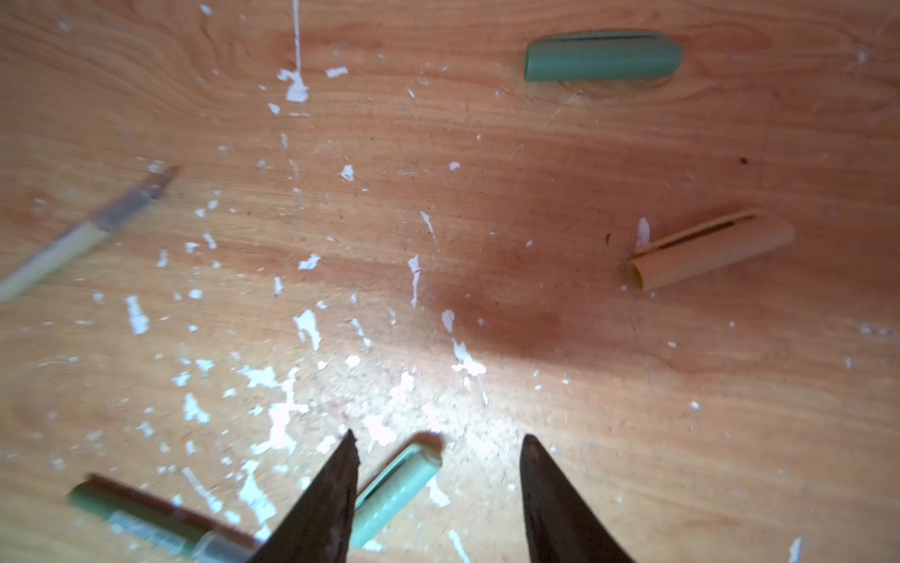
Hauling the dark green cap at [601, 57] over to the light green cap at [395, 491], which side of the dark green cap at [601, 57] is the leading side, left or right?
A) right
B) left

B

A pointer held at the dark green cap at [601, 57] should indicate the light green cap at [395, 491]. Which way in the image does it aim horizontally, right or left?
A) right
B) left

B

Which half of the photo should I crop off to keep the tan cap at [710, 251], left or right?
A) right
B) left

B

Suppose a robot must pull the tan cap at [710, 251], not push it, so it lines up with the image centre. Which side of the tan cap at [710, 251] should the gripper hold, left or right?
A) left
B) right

A

